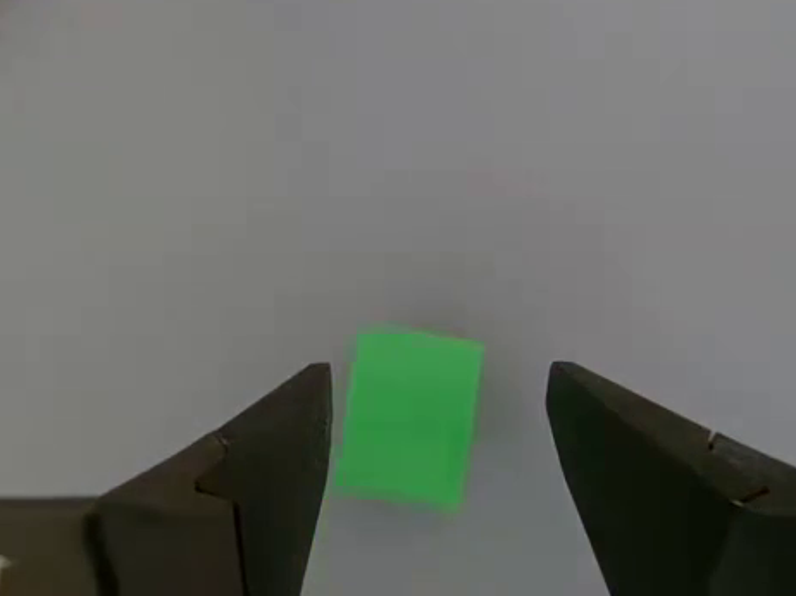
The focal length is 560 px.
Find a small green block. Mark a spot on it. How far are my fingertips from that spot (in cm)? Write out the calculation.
Where the fingertips would meet: at (442, 385), depth ≈ 10.9 cm
Small green block: at (410, 415), depth ≈ 11.2 cm
Ahead = object depth - fingertip depth = 11.2 - 10.9 = 0.3 cm
Right of the fingertips ≈ -0.6 cm
Down from the fingertips ≈ 0.7 cm
Straight-line distance = √(ahead² + right² + down²) = √(0.3² + (-0.6)² + 0.7²) = 1.0 cm
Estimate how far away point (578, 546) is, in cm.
13.5
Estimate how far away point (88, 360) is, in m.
0.14
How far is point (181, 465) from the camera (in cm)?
6.5
